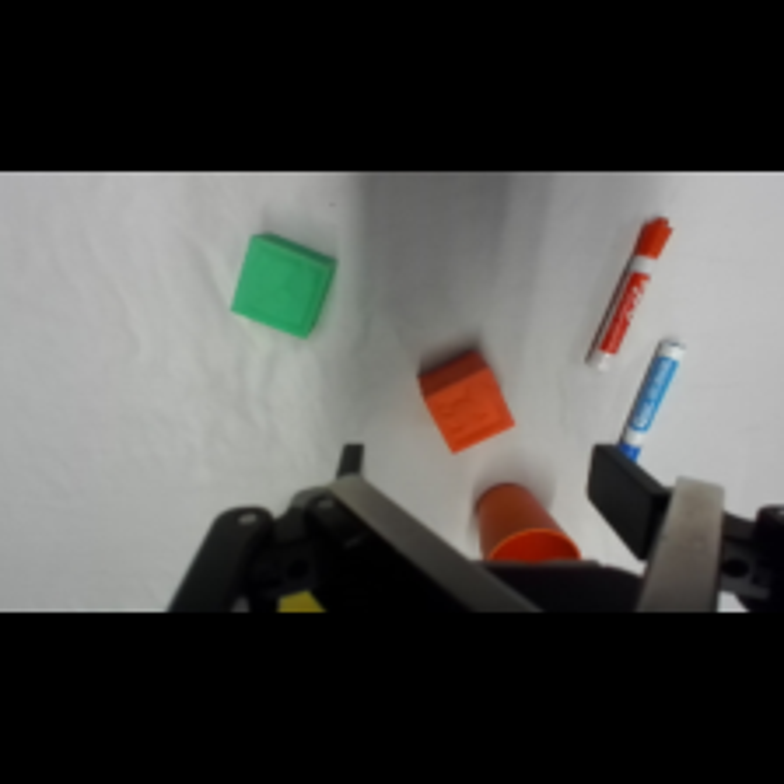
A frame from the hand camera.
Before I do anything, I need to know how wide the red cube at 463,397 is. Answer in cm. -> Best guess: 5.7 cm.
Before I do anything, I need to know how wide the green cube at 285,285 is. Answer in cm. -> Best guess: 5.7 cm.
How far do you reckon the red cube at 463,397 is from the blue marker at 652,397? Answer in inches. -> I get 7.2 in.
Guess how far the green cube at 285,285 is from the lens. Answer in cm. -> It's 29.7 cm away.
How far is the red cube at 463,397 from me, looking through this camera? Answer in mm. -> It's roughly 334 mm from the lens.
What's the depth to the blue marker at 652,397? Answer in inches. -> It's roughly 14.9 in from the lens.
